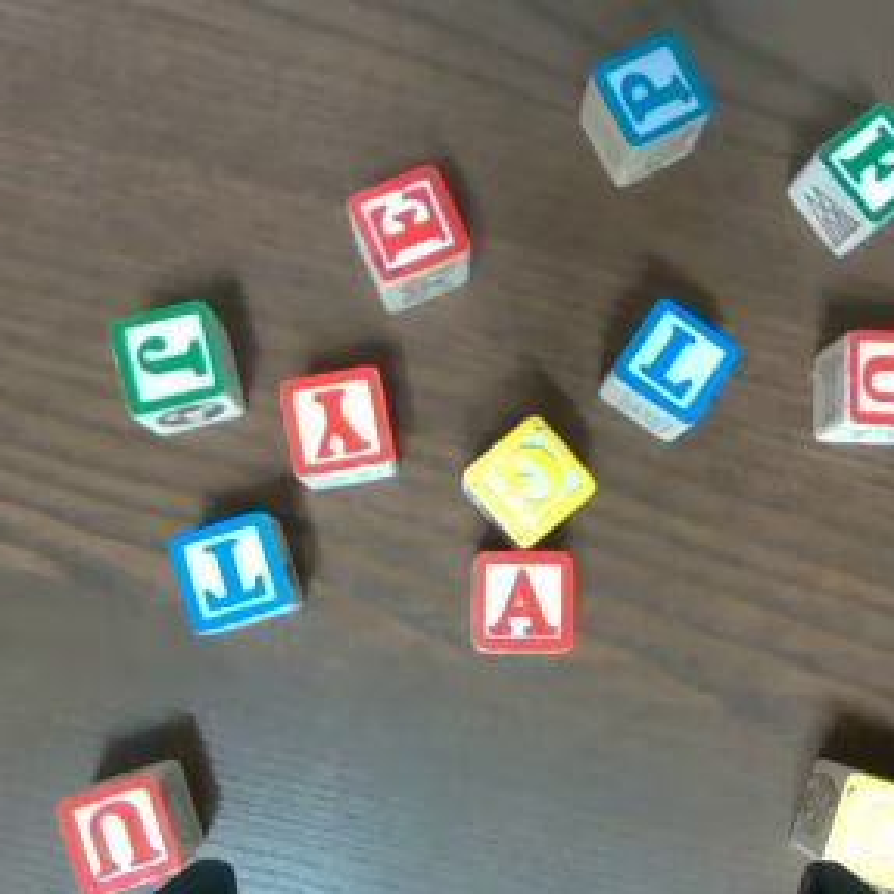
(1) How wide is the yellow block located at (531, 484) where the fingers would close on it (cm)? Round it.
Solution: 3
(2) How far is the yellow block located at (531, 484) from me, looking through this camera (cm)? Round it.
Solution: 31
